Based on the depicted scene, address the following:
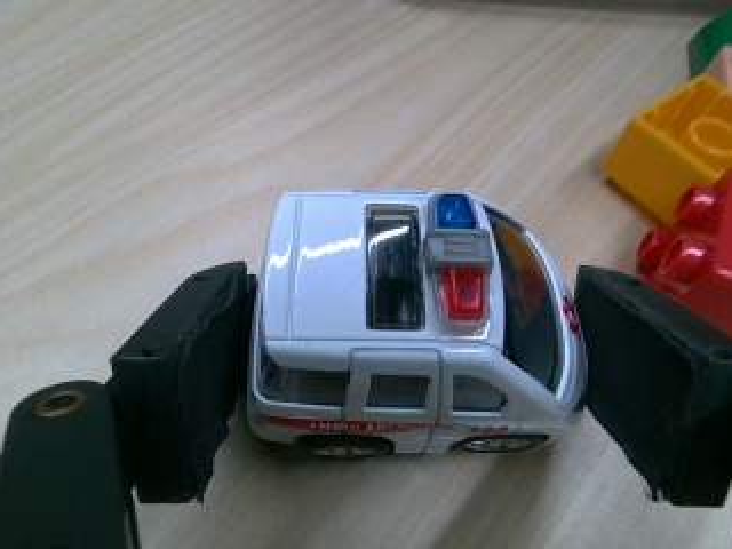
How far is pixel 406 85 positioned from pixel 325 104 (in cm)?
2.7

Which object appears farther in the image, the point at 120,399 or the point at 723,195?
the point at 723,195

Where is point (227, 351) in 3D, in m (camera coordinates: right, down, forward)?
(-0.023, 0.013, 0.082)

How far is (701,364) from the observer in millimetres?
62

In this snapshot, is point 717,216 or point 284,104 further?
point 284,104

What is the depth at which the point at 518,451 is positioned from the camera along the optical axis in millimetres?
102

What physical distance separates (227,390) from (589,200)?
4.35 inches

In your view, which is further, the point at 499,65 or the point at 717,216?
the point at 499,65

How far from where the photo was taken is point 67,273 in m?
0.119

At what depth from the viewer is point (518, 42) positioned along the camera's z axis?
0.575 feet

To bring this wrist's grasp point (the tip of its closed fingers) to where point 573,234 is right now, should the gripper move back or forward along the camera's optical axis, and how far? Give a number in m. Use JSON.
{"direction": "forward", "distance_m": 0.019}

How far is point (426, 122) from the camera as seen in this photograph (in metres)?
0.152

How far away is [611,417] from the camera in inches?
3.11

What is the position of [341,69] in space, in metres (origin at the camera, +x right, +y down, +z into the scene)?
(-0.008, -0.067, 0.162)

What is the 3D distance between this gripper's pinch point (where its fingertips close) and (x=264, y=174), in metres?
0.057

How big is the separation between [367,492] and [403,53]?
5.45 inches

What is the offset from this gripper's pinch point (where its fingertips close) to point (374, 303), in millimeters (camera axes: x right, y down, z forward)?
(-9, -3, -34)

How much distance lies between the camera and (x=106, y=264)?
0.395 feet

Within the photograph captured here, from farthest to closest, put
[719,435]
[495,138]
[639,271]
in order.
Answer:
[495,138] > [639,271] > [719,435]

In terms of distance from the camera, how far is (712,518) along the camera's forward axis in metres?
0.096

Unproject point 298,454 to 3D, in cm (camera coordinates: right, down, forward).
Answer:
(-1.4, 3.6, 10.0)

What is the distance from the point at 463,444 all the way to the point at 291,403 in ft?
0.111

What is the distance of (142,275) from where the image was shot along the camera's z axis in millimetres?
119

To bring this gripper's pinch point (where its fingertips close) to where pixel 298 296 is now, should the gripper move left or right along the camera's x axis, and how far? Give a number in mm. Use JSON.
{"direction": "left", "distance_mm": 21}

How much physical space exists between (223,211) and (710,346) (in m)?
0.109

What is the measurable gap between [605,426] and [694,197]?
0.057 metres

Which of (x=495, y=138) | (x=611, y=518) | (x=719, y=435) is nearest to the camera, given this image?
(x=719, y=435)
